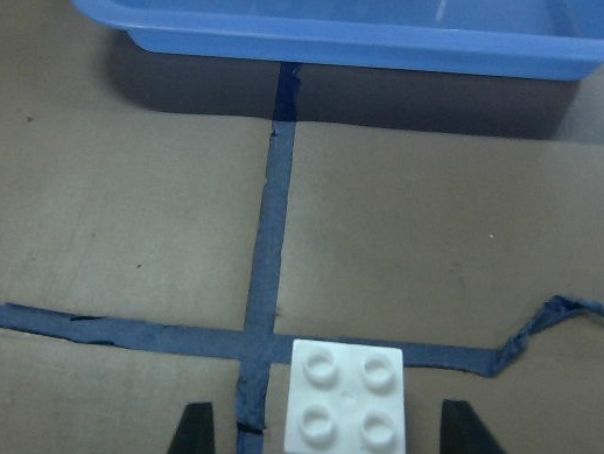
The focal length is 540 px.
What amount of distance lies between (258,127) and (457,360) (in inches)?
4.91

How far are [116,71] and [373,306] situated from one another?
0.538 ft

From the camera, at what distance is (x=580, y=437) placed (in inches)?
6.55

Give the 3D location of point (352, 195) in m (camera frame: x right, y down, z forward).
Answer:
(0.020, -0.012, 0.216)

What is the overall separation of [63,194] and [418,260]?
14.0cm

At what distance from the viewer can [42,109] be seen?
238 mm

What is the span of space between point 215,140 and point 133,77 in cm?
5.7

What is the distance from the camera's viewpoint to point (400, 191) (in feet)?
0.714

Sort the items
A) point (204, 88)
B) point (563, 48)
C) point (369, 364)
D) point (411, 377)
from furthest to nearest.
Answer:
point (204, 88), point (563, 48), point (411, 377), point (369, 364)

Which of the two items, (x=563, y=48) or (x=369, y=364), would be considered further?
(x=563, y=48)

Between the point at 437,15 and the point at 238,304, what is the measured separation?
0.189 meters

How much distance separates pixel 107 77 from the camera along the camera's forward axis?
251 mm

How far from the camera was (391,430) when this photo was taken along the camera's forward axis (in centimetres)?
14.4

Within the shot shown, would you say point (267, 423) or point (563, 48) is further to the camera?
point (563, 48)

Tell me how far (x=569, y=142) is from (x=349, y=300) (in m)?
0.124

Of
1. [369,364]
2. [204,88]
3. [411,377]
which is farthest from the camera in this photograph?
[204,88]

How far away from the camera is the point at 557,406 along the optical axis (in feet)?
0.563

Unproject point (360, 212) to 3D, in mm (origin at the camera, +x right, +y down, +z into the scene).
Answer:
(23, -5, 211)

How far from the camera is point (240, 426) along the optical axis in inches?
6.48

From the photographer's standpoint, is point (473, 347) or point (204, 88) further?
point (204, 88)

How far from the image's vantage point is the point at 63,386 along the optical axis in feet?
0.556

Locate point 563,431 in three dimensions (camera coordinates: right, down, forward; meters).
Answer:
(0.080, 0.062, 0.167)

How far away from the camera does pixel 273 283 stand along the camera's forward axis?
0.633 ft
